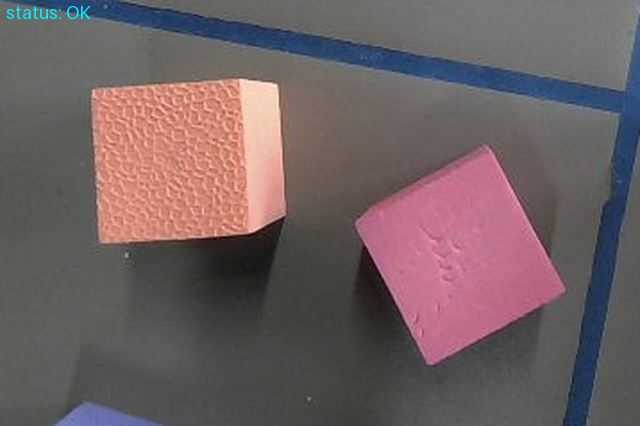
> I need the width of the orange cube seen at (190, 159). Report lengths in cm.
around 7.8 cm
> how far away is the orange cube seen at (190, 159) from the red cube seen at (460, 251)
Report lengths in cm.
around 10.9 cm
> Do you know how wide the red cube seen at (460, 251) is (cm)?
around 6.0 cm
